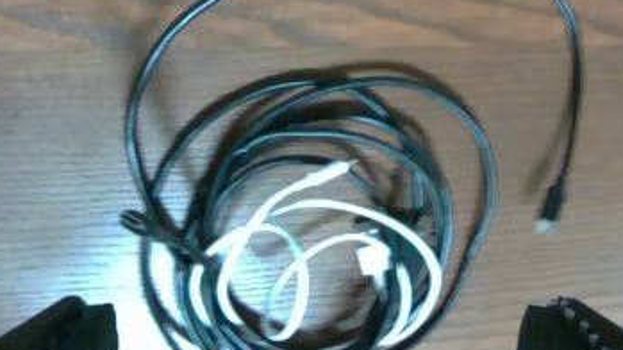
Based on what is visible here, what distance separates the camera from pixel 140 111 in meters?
0.260

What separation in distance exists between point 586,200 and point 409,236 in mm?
121

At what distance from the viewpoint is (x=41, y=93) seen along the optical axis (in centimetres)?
24.8

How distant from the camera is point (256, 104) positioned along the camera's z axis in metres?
0.273

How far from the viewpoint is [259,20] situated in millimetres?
263

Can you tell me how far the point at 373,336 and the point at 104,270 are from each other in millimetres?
135

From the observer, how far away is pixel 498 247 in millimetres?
328

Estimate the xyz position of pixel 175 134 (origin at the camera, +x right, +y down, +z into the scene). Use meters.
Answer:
(-0.062, -0.019, 0.267)

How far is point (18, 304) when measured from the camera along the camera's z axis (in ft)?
0.880

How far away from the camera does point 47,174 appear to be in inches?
10.11

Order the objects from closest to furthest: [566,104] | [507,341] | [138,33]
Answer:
1. [138,33]
2. [566,104]
3. [507,341]

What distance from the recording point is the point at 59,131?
25.3 cm

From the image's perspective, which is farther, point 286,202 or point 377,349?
point 377,349

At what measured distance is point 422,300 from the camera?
1.029 feet

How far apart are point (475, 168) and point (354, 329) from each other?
0.108m

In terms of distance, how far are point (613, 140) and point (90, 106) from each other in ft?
0.928

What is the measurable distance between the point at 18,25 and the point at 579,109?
285 millimetres

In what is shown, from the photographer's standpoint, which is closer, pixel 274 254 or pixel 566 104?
pixel 274 254

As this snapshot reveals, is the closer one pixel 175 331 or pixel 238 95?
pixel 238 95

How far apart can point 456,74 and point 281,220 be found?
11.6 centimetres

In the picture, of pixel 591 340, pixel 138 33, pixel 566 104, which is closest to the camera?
pixel 591 340

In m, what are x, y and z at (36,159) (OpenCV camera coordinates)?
(-0.120, -0.007, 0.254)

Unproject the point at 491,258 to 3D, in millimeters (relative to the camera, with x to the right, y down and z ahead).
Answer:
(101, 46, 329)
